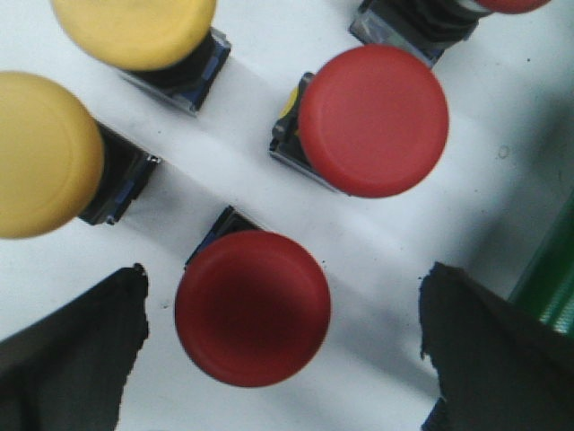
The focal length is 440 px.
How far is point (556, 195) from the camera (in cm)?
19.6
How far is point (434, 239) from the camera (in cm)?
19.0
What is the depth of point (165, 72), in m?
0.136
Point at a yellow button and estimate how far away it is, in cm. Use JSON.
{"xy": [50, 139], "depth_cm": 9.9}
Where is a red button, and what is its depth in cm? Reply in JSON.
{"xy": [254, 303], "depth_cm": 10.6}
